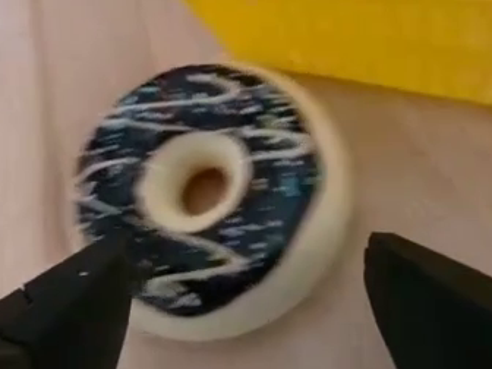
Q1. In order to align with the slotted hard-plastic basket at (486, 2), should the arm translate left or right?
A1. Right

